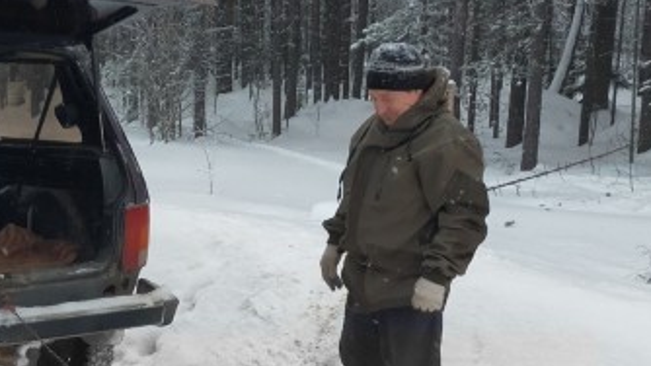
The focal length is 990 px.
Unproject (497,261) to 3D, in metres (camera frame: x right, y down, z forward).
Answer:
(1.19, 0.55, 6.95)

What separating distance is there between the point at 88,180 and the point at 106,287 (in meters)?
0.72

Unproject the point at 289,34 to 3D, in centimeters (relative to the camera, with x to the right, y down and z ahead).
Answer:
(-112, -447, 3047)

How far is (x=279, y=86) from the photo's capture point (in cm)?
2774

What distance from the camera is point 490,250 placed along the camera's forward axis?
796 cm

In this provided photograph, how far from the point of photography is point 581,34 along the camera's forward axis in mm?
30039

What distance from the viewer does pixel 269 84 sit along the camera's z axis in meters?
38.4

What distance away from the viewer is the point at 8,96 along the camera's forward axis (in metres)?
5.29

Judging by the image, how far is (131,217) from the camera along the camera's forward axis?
4.81 meters

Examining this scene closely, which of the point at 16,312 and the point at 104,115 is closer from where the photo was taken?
the point at 16,312

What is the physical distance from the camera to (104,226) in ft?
16.0

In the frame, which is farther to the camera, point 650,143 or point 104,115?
point 650,143

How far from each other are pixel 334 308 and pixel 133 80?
15998 millimetres

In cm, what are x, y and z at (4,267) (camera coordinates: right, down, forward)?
(-158, 42, 476)

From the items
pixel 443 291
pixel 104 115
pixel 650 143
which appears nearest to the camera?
pixel 443 291

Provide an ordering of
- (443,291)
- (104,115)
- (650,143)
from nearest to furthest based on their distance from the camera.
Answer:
(443,291), (104,115), (650,143)

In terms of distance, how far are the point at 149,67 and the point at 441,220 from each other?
17.0 metres

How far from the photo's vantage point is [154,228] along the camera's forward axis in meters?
7.32

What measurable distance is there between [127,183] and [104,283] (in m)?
0.53

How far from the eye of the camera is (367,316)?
444 centimetres

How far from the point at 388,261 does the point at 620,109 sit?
27.5 m

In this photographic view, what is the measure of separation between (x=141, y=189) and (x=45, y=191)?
0.74m
